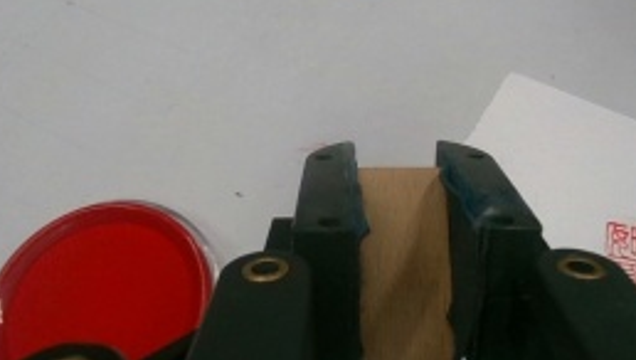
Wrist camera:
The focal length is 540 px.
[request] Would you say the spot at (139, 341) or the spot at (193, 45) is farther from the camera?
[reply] spot at (193, 45)
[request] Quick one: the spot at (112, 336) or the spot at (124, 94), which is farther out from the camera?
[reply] spot at (124, 94)
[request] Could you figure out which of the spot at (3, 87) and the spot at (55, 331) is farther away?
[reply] spot at (3, 87)
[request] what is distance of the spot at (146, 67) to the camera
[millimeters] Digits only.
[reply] 248
